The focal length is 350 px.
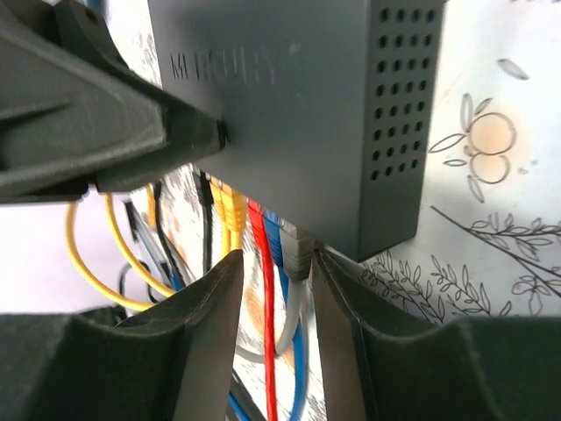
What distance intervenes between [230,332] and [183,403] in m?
0.045

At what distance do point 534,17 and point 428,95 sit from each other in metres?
0.024

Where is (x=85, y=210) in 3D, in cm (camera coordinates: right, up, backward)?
(-36.2, 0.8, -63.3)

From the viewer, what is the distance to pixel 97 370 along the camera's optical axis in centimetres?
3.9

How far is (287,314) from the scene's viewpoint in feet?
0.523

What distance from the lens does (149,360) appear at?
0.048m

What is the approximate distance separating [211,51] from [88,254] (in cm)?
66.2

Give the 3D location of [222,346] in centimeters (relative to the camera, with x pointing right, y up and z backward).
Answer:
(-1.6, -3.7, -9.7)

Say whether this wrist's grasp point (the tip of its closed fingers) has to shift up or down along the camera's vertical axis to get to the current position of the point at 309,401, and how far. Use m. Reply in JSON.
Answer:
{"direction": "down", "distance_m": 0.092}

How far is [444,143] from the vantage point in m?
0.089

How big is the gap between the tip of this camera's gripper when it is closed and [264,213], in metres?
0.020

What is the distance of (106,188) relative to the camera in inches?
6.62

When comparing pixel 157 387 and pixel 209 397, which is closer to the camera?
pixel 157 387

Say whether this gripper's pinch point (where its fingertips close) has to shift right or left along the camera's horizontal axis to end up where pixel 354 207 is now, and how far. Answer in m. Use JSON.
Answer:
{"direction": "right", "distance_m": 0.020}

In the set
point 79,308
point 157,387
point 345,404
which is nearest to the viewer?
point 157,387

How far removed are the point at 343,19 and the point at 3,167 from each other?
130 millimetres

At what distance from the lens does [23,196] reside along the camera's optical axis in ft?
0.466

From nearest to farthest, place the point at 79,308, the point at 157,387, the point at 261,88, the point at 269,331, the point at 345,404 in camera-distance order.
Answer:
1. the point at 157,387
2. the point at 345,404
3. the point at 261,88
4. the point at 269,331
5. the point at 79,308

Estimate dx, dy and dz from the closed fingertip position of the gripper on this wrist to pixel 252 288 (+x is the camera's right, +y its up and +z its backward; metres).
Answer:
(-0.018, -0.031, -0.083)

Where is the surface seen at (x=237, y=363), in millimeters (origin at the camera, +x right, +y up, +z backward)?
(-40, -138, -316)

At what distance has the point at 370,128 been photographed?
7.9 centimetres

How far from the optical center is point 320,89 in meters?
0.086

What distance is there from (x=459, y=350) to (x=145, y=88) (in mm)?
155

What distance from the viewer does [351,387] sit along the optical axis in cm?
6.9

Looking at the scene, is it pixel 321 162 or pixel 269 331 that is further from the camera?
pixel 269 331

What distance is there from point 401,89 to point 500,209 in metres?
0.037

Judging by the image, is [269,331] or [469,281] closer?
[469,281]
